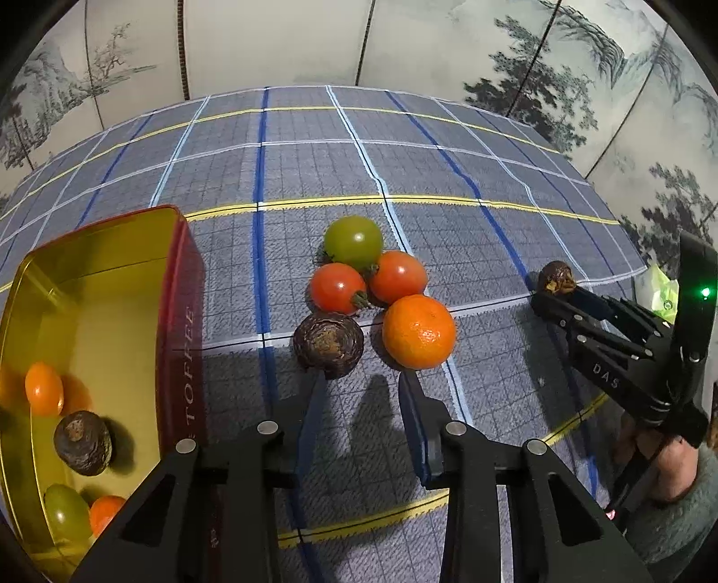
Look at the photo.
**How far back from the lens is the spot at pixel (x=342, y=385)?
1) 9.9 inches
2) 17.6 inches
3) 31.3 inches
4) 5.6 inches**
4

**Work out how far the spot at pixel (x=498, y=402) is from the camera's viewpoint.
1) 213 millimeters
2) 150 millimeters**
2

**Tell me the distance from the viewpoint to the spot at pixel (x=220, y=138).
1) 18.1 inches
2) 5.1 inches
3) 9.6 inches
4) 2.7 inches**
3

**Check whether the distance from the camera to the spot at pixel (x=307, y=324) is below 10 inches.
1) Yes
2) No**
1

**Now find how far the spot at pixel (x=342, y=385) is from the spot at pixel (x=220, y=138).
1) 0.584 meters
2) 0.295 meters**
2

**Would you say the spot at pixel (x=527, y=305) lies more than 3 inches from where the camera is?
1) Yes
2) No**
1

